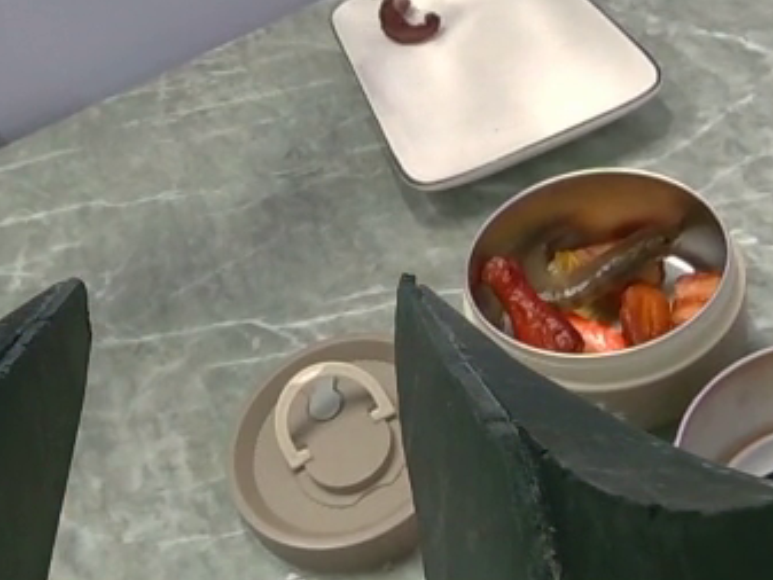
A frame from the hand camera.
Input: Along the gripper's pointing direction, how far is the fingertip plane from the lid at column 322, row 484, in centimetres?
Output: Looks like 7 cm.
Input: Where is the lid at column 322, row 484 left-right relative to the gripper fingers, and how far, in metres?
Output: Something like 0.03 m to the right.
